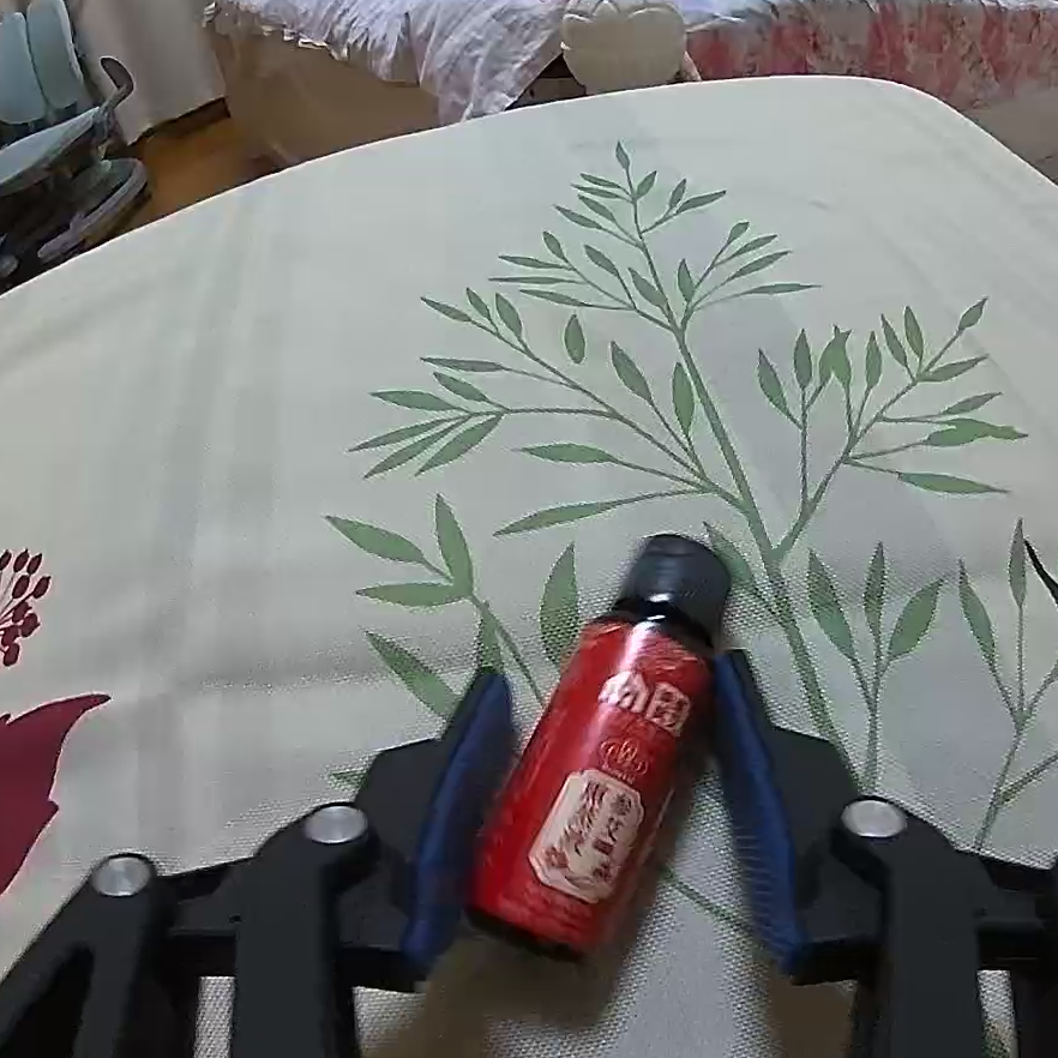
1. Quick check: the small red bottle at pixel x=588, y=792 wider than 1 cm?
Yes.
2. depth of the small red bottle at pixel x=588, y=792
Around 3.9 in.
